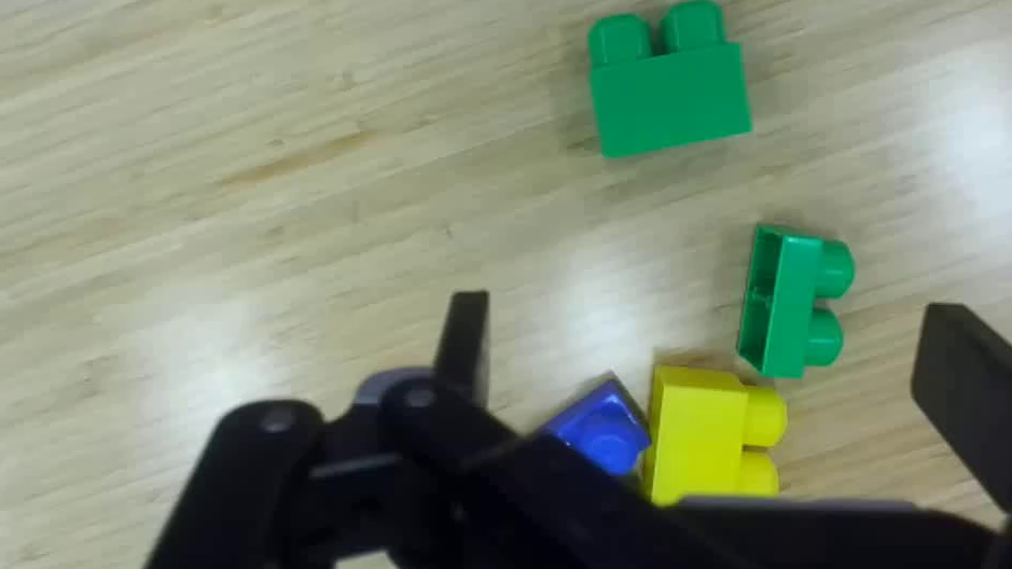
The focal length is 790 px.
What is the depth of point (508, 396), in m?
0.382
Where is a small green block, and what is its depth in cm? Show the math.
Location: (669, 95)
Opposite edges: (592, 91), (742, 62)
Apparent size = √((742 - 592)² + (91 - 62)²) = 153 px
True size ≈ 6.3 cm
Distance = focal length × true size / apparent size = 790 × 6.3 / 153 = 32.5 cm
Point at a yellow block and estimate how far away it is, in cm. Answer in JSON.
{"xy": [712, 413], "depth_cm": 35.1}
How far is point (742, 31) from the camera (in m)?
0.354
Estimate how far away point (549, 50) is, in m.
0.354
